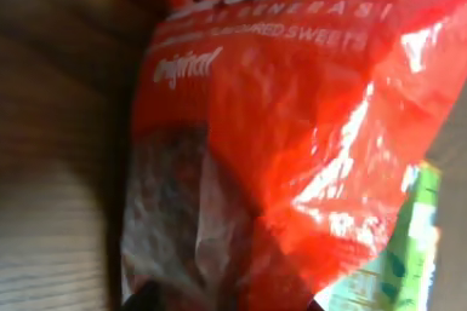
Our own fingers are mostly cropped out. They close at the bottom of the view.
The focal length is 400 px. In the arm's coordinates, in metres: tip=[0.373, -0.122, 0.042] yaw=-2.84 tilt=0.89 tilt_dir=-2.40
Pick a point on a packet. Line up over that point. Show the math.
Packet: at (262, 167)
Where the gripper would land: (89, 248)
Error right in the image ~ -0.005 m (measured in the arm's xy plane; from this camera angle, the point appears right of the landing spot)
Error up in the image ~ 0.035 m
Image right, in the arm's axes = (cos(yaw), sin(yaw)) = (cos(-2.84), sin(-2.84)) = (-0.955, -0.297)
Image up, in the arm's axes = (-sin(yaw), cos(yaw)) = (0.297, -0.955)
Move = error right * image right + error up * image up = -0.005 * (-0.955, -0.297) + 0.035 * (0.297, -0.955) = (0.015, -0.032) m
Target = tip + move = (0.373, -0.122) + (0.015, -0.032) = (0.388, -0.154) m
Length of the move = sqrt(0.015**2 + (-0.032)**2) = 0.035 m
Already lined up (within 0.02 m)? 0.035 >= 0.02, so no
